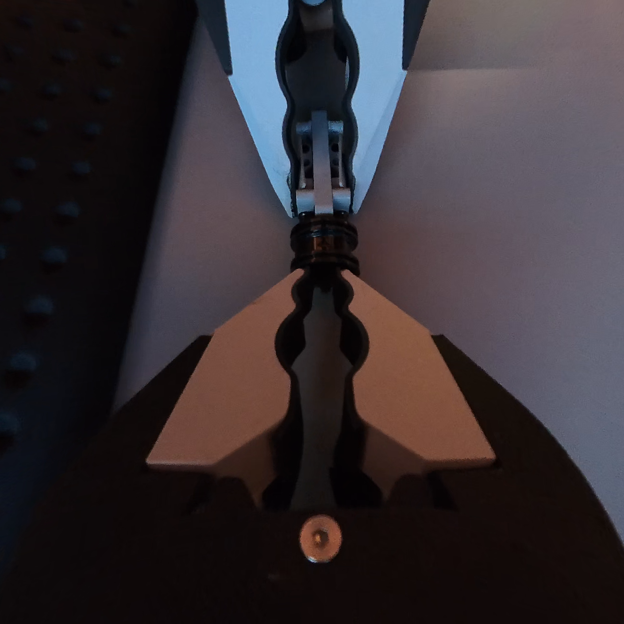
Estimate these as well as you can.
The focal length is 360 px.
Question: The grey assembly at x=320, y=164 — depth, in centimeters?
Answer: about 16 centimeters

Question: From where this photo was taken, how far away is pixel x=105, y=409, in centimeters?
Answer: about 15 centimeters

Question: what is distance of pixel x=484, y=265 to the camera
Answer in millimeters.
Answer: about 172 millimeters

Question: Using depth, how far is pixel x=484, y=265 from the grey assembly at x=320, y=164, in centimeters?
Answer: about 9 centimeters

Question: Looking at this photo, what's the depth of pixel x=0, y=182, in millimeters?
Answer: about 157 millimeters

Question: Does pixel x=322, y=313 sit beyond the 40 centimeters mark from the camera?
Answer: no

